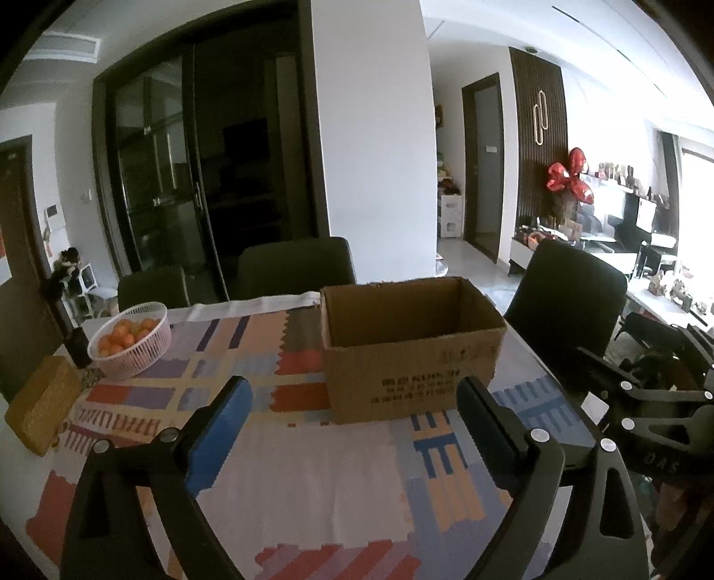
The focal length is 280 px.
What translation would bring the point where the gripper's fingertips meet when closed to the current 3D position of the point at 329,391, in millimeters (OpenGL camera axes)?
(-30, -76, -203)

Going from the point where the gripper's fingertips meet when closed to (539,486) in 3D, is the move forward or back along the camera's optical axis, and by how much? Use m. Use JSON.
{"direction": "back", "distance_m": 0.082}

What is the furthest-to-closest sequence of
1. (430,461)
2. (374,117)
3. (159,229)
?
1. (159,229)
2. (374,117)
3. (430,461)

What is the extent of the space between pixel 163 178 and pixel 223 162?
42.9 centimetres

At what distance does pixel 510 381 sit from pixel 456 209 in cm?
343.4

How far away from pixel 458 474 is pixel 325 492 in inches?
6.71

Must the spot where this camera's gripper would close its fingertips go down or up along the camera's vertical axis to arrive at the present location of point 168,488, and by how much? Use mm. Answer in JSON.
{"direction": "down", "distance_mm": 17}

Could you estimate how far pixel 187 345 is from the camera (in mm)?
571

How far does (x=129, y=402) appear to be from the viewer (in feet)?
1.30

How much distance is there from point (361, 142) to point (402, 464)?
137.3 centimetres

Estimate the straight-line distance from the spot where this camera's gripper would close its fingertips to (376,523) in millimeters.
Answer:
246

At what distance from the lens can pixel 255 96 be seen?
1203 millimetres

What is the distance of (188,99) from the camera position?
1.05 m

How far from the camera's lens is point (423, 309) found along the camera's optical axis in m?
0.45

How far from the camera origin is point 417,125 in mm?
1190

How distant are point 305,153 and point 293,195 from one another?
0.886ft

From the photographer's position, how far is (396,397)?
348mm

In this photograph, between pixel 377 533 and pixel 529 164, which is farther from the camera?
pixel 529 164

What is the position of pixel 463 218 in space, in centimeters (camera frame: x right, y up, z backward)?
(149.6, 115.6, -339.8)

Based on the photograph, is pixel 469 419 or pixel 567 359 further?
pixel 567 359

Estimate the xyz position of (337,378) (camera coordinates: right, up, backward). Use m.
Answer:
(-0.019, -0.089, -0.320)

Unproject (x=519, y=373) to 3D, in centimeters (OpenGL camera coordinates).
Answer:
(30.0, -12.7, -42.2)

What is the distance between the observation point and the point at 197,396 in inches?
16.87

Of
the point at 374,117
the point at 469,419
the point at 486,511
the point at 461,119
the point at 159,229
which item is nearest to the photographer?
the point at 469,419

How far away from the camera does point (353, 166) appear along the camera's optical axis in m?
1.28

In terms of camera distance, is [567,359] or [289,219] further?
[289,219]

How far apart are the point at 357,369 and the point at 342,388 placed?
0.04 m
